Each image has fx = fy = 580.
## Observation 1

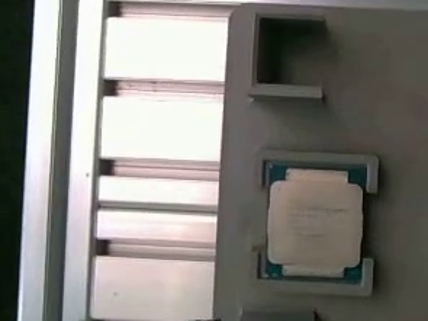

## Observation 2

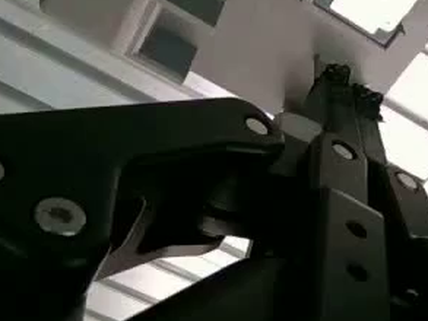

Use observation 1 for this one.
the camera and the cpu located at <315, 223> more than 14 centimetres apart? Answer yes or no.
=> Yes.
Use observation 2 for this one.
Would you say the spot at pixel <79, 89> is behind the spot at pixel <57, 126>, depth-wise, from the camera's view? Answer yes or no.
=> Yes.
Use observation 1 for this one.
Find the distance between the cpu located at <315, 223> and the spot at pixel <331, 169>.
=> That's roughly 2.6 centimetres.
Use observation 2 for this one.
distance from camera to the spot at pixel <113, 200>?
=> The camera is 8.3 centimetres from the spot at pixel <113, 200>.
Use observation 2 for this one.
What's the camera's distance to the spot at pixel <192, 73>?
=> I'd estimate 35.3 centimetres.
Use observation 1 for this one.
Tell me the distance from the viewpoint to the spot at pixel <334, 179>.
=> Depth: 26.2 centimetres.
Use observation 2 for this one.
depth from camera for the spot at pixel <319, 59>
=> Roughly 32.7 centimetres from the viewpoint.
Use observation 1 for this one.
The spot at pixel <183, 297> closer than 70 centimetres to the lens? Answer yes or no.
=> Yes.
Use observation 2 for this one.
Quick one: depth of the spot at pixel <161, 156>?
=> 9.7 centimetres.
